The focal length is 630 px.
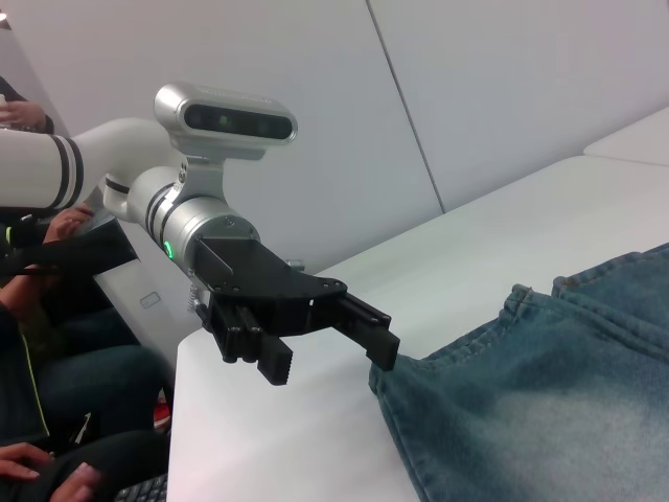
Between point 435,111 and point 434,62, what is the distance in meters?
0.06

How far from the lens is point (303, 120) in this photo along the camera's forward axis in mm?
815

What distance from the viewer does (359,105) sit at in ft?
2.71

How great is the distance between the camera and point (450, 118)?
857 millimetres

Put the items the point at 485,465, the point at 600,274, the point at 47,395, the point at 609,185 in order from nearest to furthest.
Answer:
the point at 485,465 → the point at 600,274 → the point at 609,185 → the point at 47,395

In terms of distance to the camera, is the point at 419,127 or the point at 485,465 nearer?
the point at 485,465

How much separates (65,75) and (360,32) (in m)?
0.35

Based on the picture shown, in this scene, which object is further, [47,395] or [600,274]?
[47,395]

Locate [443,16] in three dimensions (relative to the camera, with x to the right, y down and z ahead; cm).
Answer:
(13.1, -30.2, 81.5)

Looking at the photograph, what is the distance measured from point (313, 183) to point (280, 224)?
2.77 inches

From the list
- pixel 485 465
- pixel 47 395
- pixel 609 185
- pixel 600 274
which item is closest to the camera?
pixel 485 465

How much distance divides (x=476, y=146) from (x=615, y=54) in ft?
0.75

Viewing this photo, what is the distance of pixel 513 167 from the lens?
89.8cm

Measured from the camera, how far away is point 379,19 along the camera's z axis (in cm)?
79.8

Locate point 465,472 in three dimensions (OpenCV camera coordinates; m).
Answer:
(0.075, 0.133, 0.387)

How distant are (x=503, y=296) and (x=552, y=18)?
0.46m

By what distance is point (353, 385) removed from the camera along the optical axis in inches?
21.38

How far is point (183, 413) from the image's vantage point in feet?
2.08

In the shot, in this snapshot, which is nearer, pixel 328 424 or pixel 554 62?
pixel 328 424

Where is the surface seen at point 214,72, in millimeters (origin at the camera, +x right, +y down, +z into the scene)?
(-154, -218, 772)

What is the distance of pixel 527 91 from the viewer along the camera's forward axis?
869 millimetres

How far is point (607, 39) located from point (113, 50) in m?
0.64

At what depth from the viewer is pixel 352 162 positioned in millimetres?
847
